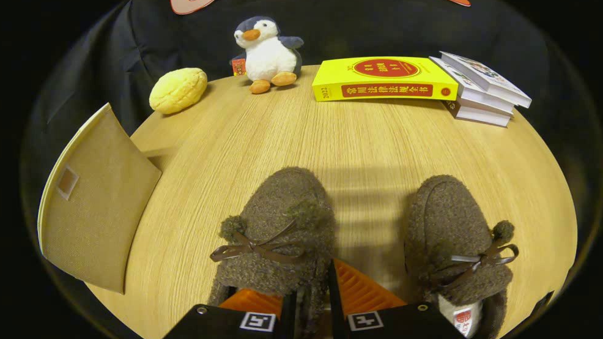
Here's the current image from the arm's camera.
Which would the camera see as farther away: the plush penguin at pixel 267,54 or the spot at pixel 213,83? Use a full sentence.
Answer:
Seen from the camera, of the plush penguin at pixel 267,54 and the spot at pixel 213,83 the further one is the spot at pixel 213,83.
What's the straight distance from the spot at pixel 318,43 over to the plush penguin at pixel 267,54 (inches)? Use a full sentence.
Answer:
distance from the spot at pixel 318,43 to the plush penguin at pixel 267,54 is roughly 10.7 in
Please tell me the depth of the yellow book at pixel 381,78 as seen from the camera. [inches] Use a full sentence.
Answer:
Looking through the camera, the yellow book at pixel 381,78 is about 11.4 in away.
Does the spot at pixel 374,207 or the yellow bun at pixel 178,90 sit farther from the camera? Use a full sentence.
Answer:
Seen from the camera, of the spot at pixel 374,207 and the yellow bun at pixel 178,90 the further one is the yellow bun at pixel 178,90.
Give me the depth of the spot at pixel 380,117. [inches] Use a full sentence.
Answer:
The spot at pixel 380,117 lies at roughly 11.5 in from the camera.
